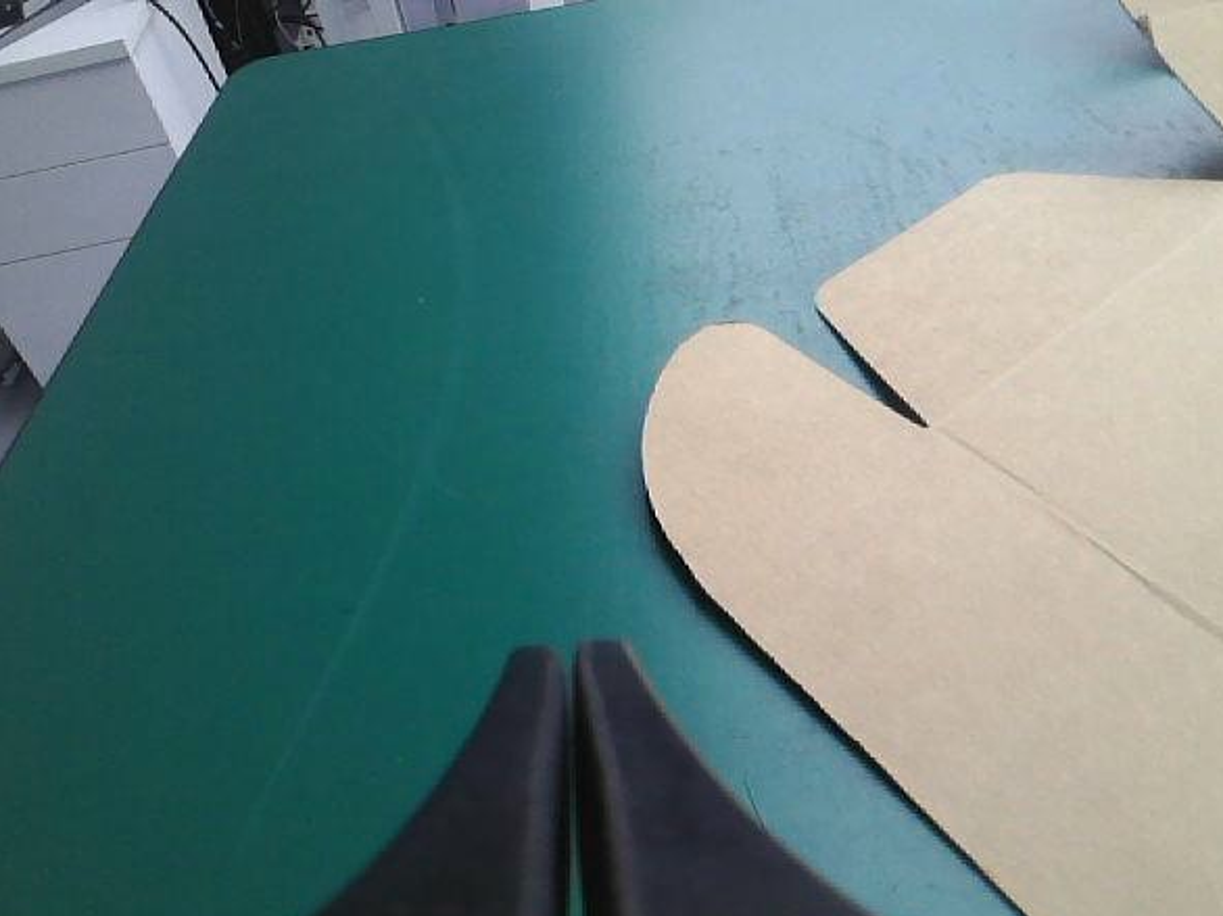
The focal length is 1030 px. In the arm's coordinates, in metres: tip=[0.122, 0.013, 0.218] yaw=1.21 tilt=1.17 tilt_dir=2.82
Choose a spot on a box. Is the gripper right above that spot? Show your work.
Box: pixel (858, 566)
Where the gripper would land: below the image
Error right in the image ~ 0.078 m
Error up in the image ~ 0.139 m
Image right, in the arm's axes = (cos(yaw), sin(yaw)) = (cos(1.21), sin(1.21)) = (0.353, 0.936)
Image up, in the arm's axes = (-sin(yaw), cos(yaw)) = (-0.936, 0.353)
Move = error right * image right + error up * image up = 0.078 * (0.353, 0.936) + 0.139 * (-0.936, 0.353) = (-0.103, 0.122) m
New position = tip + move = (0.122, 0.013) + (-0.103, 0.122) = (0.019, 0.135) m
Distance to move = sqrt((-0.103)**2 + 0.122**2) = 0.160 m
Lined up (within 0.02 m)? 0.160 >= 0.02, so no
